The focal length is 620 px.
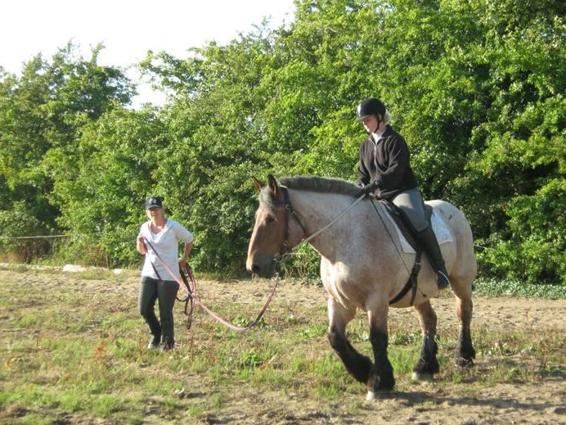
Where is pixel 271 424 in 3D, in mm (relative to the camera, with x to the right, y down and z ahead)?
(-102, 1825, 5318)

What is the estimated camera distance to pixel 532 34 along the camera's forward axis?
44.5 ft

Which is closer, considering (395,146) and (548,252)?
(395,146)

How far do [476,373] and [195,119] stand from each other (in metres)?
14.1

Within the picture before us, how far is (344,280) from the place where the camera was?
6.02m

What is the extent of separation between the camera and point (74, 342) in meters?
8.45

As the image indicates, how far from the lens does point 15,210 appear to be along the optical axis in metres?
26.1

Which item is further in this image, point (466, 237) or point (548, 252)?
point (548, 252)

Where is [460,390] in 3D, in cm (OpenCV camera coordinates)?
(183, 183, 636)

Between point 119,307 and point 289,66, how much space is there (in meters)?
8.31

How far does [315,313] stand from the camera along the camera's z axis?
11179 mm

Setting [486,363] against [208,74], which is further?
[208,74]

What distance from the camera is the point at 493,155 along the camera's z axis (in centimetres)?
1359

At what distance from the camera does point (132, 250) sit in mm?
19527

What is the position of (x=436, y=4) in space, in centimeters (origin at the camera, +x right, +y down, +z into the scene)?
(393, -532, 1579)

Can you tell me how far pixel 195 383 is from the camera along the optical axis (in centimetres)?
663

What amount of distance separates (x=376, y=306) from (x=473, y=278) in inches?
89.0

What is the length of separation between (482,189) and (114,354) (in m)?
9.93

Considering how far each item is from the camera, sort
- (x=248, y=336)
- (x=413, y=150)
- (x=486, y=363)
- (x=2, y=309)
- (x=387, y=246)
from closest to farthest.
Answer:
1. (x=387, y=246)
2. (x=486, y=363)
3. (x=248, y=336)
4. (x=2, y=309)
5. (x=413, y=150)

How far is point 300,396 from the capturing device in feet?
20.1

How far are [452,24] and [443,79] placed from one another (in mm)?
1580

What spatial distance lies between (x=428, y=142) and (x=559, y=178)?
2.94 meters

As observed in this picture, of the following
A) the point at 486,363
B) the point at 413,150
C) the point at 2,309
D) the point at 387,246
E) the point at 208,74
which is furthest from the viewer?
the point at 208,74
